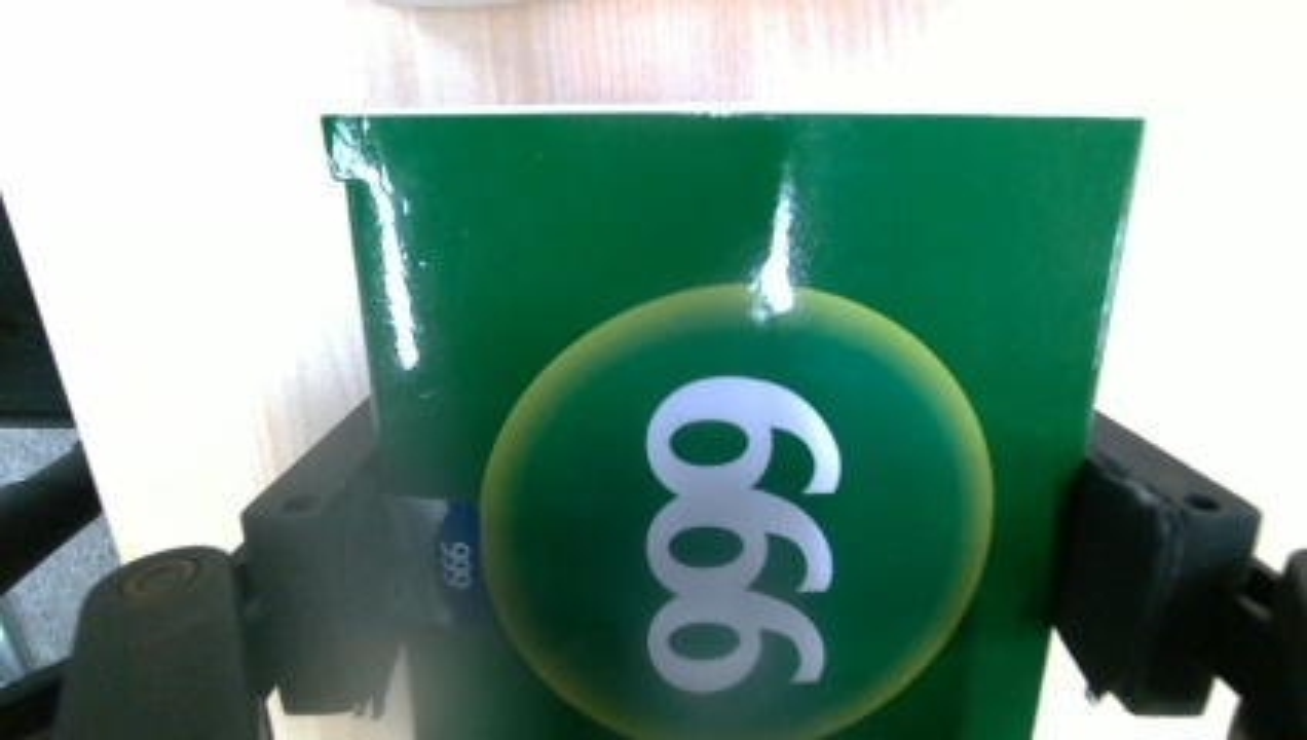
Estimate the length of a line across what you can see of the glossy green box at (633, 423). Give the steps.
Real size ~ 7.7 cm
Endpoints: (381, 422), (1087, 427)
Size in the image = sqrt((1087 - 381)**2 + (427 - 422)**2) = 706 px
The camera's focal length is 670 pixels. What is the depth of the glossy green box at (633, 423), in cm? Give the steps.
Depth = focal length * real size / size in the image = 670 * 7.7 / 706 = 7.3 cm
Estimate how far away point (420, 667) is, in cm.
8.0
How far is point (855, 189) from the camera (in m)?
0.07
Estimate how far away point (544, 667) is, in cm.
7.8
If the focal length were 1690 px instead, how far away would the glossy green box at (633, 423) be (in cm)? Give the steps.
Depth = focal length * real size / size in the image = 1690 * 7.7 / 706 = 18.4 cm
